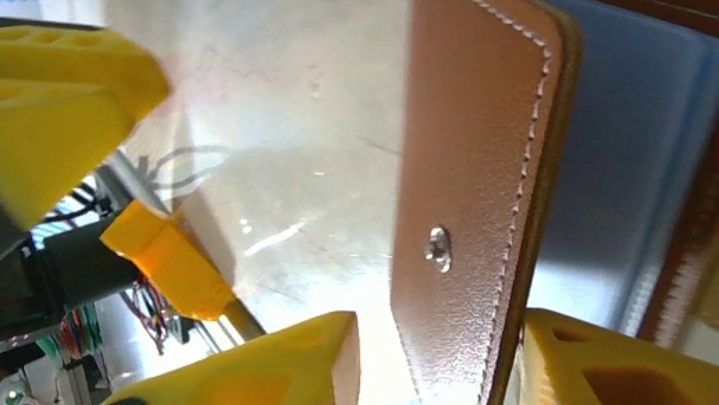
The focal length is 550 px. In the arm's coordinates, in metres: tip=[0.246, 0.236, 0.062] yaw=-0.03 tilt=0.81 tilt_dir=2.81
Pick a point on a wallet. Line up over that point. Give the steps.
Wallet: pixel (588, 103)
Spot straight below the gripper: (473, 316)
Offset right in the image ≈ 0.001 m
Offset up in the image ≈ 0.034 m
Image right, in the arm's axes = (cos(yaw), sin(yaw)) = (cos(-0.03), sin(-0.03)) = (1.000, -0.030)
Image up, in the arm's axes = (-sin(yaw), cos(yaw)) = (0.030, 1.000)
Move = offset right * image right + offset up * image up = 0.001 * (1.000, -0.030) + 0.034 * (0.030, 1.000) = (0.002, 0.034) m
Goal = tip + move = (0.246, 0.236) + (0.002, 0.034) = (0.248, 0.270) m
Length of the move = sqrt(0.002^2 + 0.034^2) = 0.034 m
Lined up before moving (within 0.02 m)? 0.034 >= 0.02, so no
